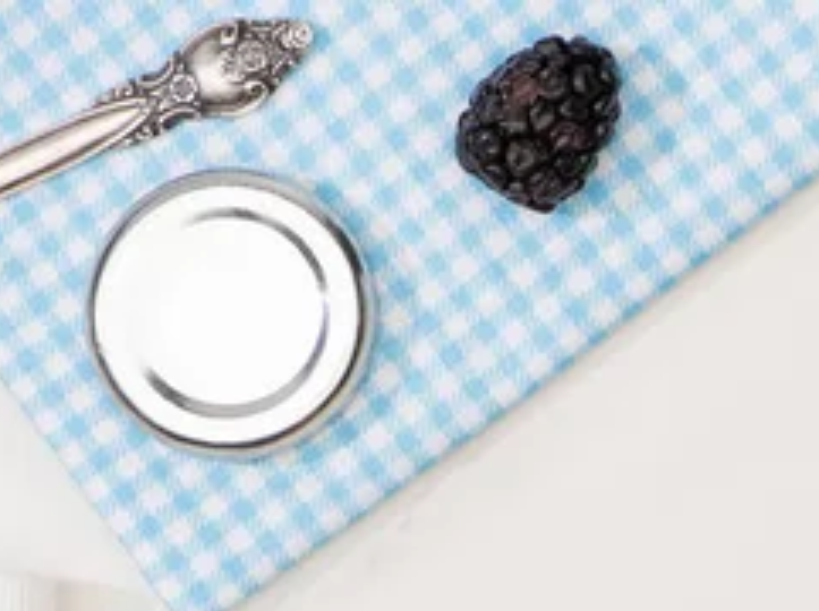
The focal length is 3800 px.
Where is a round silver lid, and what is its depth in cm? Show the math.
Position in the image: (232, 313)
Edge pixels: (168, 184), (293, 442)
Size in pixels = √((293 - 168)² + (442 - 184)²) = 287 px
True size ≈ 4.7 cm
Distance = focal length × true size / size in pixels = 3800 × 4.7 / 287 = 62.2 cm
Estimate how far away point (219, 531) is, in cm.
63.3
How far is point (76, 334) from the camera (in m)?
0.630
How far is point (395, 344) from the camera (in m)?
0.633
